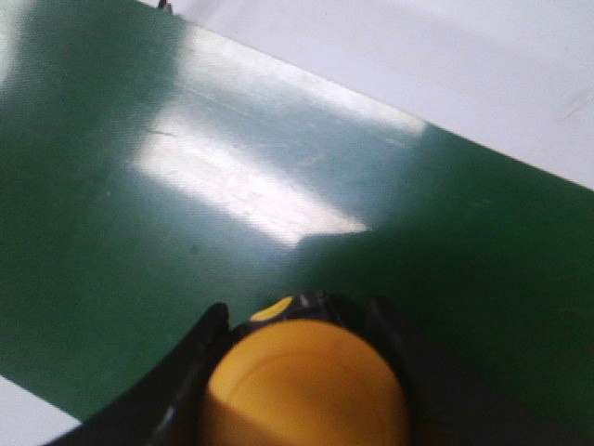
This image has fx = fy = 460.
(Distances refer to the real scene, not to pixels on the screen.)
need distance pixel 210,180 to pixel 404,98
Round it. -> About 12 centimeters
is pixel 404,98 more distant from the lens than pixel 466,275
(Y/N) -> Y
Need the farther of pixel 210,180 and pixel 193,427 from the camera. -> Pixel 210,180
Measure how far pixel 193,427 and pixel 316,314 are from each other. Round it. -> About 4 centimeters
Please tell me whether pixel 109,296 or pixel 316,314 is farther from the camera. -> Pixel 109,296
